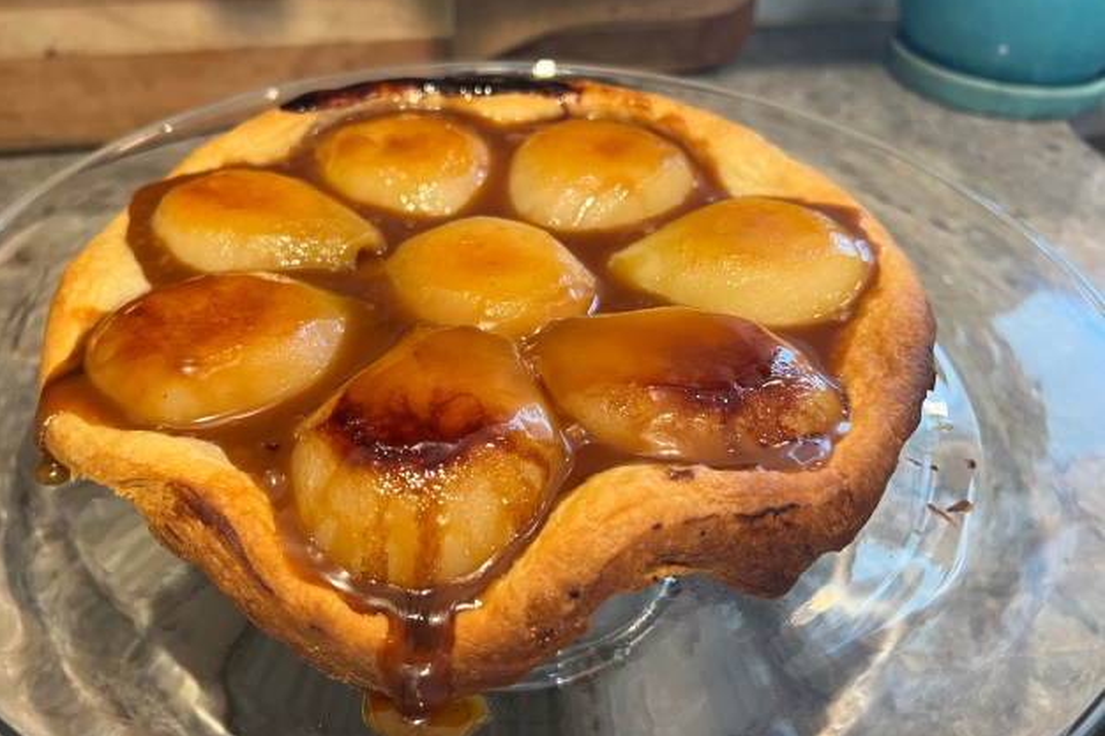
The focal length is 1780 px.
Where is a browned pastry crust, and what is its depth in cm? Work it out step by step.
Location: (592, 514)
Endpoints: (76, 472), (917, 408)
Size in the image = sqrt((917 - 76)^2 + (472 - 408)^2) = 843 px
True size ≈ 20.7 cm
Depth = focal length * true size / size in the image = 1780 * 20.7 / 843 = 43.7 cm
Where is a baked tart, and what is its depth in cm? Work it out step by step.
Location: (482, 373)
Endpoints: (45, 394), (927, 345)
Size in the image = sqrt((927 - 45)^2 + (394 - 345)^2) = 883 px
True size ≈ 22.8 cm
Depth = focal length * true size / size in the image = 1780 * 22.8 / 883 = 46.0 cm
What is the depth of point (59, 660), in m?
0.442
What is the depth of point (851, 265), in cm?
50.8
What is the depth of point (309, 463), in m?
0.434
